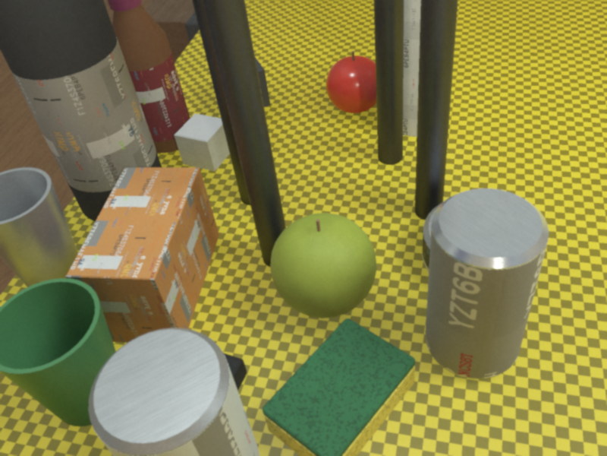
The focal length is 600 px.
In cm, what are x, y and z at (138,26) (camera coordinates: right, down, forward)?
(-15.3, -18.7, 55.4)

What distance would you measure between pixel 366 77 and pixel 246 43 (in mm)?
269

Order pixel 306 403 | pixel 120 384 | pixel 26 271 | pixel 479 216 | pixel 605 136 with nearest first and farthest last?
pixel 120 384 < pixel 479 216 < pixel 306 403 < pixel 26 271 < pixel 605 136

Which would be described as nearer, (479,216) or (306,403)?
(479,216)

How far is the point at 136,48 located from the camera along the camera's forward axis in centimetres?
55.8

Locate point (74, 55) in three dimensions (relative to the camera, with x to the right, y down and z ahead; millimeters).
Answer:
(-174, -131, 454)

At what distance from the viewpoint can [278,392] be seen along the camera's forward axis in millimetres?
388

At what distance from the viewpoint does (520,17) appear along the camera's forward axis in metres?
0.768

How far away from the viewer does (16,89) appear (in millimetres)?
2343

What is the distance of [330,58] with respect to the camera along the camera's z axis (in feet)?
2.444

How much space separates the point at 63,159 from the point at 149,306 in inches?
7.10

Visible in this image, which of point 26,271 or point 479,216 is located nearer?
point 479,216

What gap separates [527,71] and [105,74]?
461mm

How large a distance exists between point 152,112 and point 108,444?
0.389 meters

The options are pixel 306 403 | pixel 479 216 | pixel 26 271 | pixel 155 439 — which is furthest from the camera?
pixel 26 271

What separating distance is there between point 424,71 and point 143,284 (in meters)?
0.248

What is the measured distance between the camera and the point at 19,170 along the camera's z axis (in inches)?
18.82

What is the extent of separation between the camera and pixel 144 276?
0.405 m

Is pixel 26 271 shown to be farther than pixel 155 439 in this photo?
Yes

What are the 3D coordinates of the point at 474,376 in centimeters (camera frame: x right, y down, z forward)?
(11.6, 10.1, 40.5)

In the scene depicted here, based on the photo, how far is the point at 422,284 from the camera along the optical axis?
0.475m

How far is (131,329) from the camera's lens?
1.479 ft

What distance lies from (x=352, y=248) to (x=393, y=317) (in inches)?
2.86
